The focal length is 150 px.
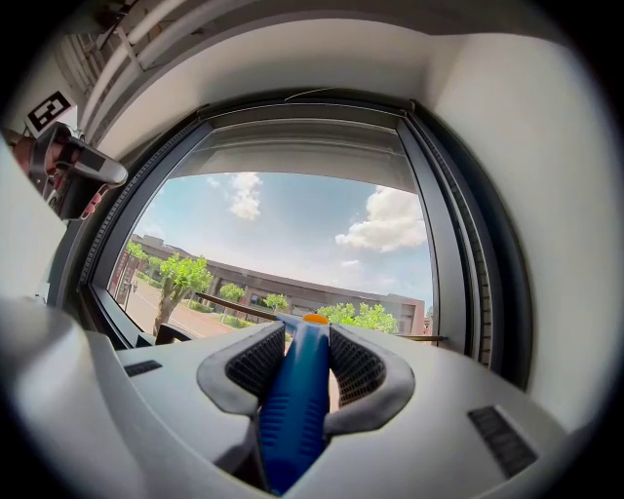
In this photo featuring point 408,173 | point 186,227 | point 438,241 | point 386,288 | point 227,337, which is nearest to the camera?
point 227,337

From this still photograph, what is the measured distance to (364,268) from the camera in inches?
12.72

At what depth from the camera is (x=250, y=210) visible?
16.75 inches

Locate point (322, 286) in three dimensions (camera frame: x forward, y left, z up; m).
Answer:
(0.329, -0.031, -0.078)

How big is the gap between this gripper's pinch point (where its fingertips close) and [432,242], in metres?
0.25

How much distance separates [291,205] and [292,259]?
0.16 m

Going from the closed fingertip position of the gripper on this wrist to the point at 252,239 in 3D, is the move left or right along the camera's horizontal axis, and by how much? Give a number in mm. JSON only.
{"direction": "left", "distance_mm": 151}

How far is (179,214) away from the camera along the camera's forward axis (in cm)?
44.6

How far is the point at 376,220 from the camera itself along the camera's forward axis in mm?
344

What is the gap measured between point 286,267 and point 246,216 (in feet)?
0.69

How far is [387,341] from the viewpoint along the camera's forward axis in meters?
0.07

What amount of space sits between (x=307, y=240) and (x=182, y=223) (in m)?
0.47

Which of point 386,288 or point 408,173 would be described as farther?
point 408,173

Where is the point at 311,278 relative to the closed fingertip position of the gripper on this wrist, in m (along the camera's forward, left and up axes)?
(0.231, -0.013, -0.008)

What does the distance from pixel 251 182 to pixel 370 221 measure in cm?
40.2

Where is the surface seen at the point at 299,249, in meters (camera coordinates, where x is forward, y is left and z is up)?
(0.364, 0.022, 0.008)

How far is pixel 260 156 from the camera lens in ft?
1.59

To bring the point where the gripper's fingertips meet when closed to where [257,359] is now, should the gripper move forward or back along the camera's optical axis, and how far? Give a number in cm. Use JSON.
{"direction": "back", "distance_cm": 4.1}

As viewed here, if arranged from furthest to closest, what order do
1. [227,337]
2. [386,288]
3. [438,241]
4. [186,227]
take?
[186,227], [386,288], [438,241], [227,337]

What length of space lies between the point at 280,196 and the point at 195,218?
32.0 cm

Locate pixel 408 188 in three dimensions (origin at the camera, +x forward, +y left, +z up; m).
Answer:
(0.351, -0.283, 0.181)

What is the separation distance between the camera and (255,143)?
506 millimetres

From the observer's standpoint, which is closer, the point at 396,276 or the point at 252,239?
the point at 396,276

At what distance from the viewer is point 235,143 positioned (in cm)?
51.3

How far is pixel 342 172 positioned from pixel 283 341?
17.93 inches

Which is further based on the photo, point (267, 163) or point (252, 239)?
point (267, 163)

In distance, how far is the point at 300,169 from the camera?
43.8cm
